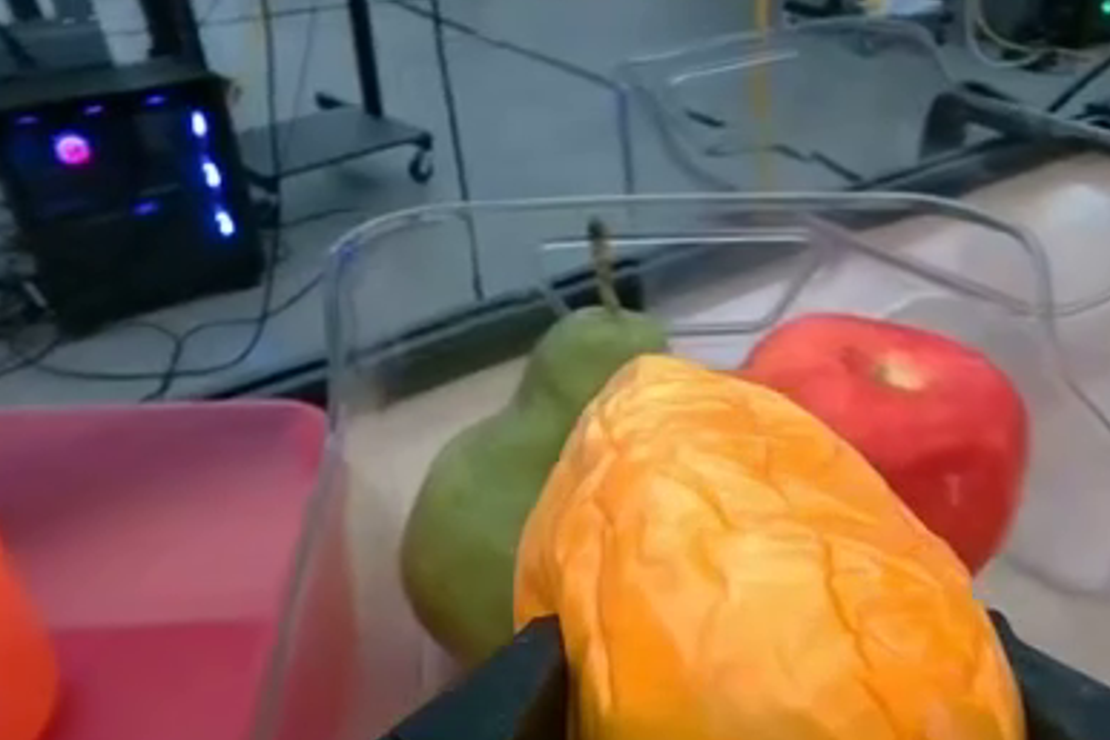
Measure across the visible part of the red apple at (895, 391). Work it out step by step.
Physical span ≈ 6.6 cm
Edge pixels: (808, 317), (1017, 496)
Apparent span = √((1017 - 808)² + (496 - 317)²) = 275 px
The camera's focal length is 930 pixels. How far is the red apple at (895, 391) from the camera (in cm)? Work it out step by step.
Depth = focal length · physical span / apparent span = 930 · 6.6 / 275 = 22.3 cm
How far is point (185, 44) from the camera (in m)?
2.17
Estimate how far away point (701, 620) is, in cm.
8.2
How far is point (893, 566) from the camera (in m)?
0.09
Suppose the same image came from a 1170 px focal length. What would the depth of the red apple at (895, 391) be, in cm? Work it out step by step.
Depth = focal length · physical span / apparent span = 1170 · 6.6 / 275 = 28.1 cm
